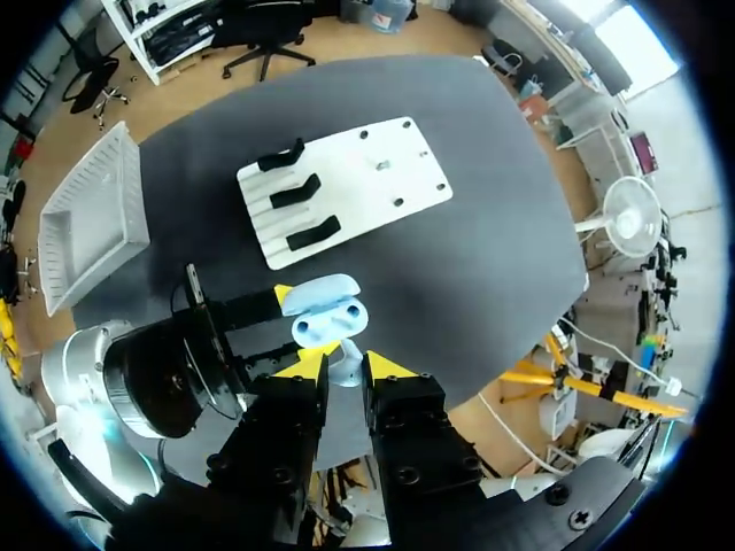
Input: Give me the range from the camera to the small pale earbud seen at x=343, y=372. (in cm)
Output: 10.7 cm
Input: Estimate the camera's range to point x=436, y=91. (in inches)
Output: 14.8 in
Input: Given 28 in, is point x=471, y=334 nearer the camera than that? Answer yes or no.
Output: yes
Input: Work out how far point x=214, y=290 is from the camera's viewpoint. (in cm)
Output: 30.3 cm
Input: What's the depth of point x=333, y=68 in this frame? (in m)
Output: 0.348 m
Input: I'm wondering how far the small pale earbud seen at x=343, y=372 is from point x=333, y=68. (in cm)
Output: 49.4 cm
